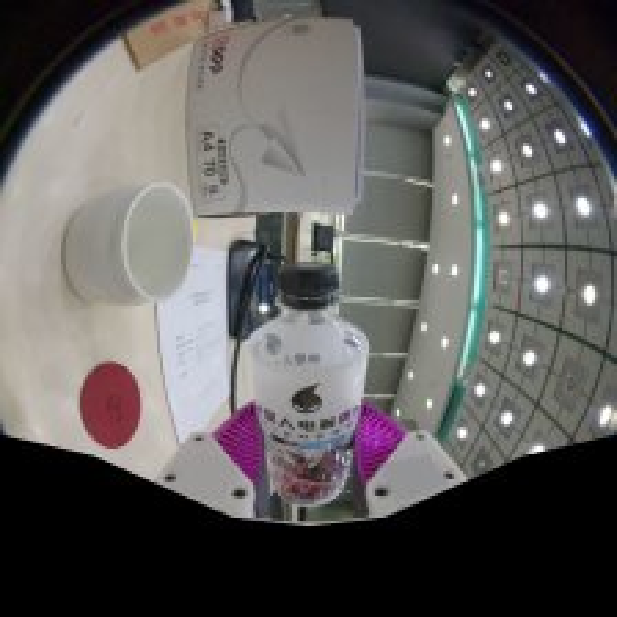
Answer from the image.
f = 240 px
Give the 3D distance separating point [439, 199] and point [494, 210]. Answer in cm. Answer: 195.6 centimeters
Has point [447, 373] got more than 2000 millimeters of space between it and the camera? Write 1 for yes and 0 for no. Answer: 1
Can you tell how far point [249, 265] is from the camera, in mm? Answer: 484 millimeters
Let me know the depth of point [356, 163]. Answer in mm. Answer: 237 millimeters
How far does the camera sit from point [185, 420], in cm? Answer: 29.2 centimeters
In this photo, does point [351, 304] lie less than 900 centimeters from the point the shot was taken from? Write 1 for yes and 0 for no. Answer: 1
